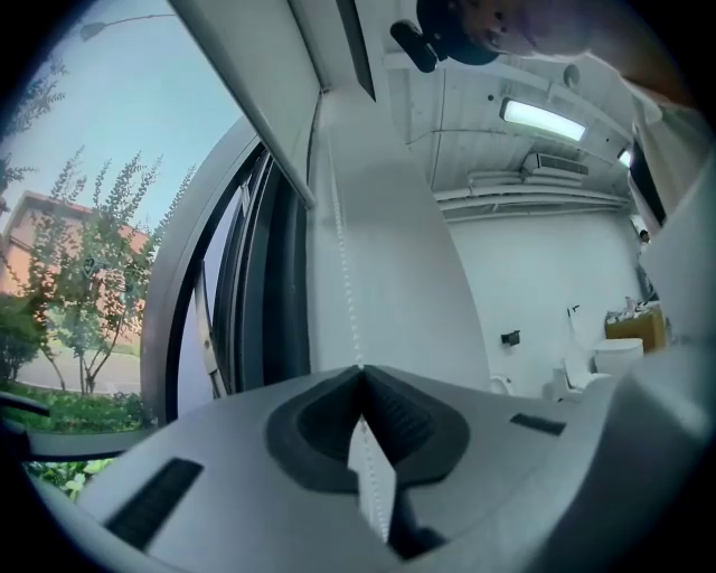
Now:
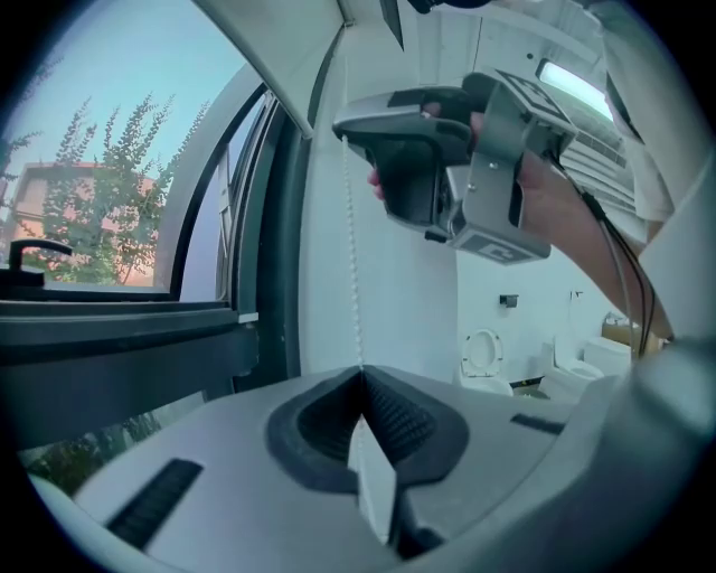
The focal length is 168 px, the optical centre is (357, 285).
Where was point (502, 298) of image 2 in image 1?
[505, 337]
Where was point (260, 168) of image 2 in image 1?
[249, 337]
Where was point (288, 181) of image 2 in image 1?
[288, 344]
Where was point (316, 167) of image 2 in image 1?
[318, 308]
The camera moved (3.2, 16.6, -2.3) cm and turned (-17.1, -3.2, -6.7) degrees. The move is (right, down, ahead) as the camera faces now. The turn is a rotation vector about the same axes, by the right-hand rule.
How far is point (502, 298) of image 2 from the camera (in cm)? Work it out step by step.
In image 1: (505, 337)
Lens distortion: too large to triangulate
Depth ≈ 144.8 cm
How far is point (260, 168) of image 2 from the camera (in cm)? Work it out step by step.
In image 1: (249, 337)
Lens distortion: too large to triangulate
Depth ≈ 20.0 cm
